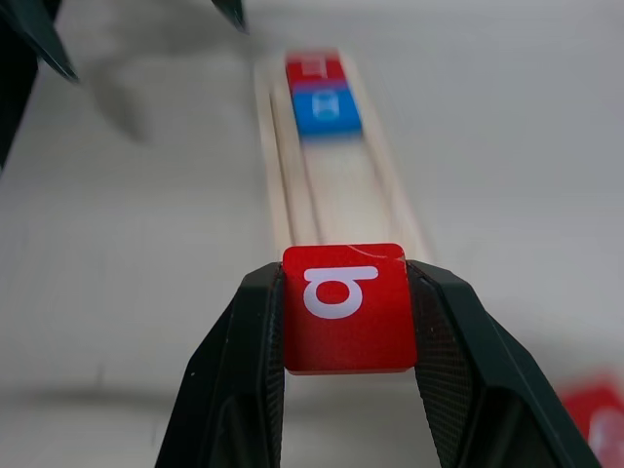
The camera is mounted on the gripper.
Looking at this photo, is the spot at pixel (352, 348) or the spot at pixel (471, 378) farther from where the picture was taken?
It would be the spot at pixel (352, 348).

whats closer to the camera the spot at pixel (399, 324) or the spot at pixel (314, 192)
Pretty sure it's the spot at pixel (399, 324).

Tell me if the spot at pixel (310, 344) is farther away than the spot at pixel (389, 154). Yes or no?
no

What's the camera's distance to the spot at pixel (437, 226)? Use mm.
Around 171 millimeters.

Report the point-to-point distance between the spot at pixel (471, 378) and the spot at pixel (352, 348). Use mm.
Looks like 31 millimeters.

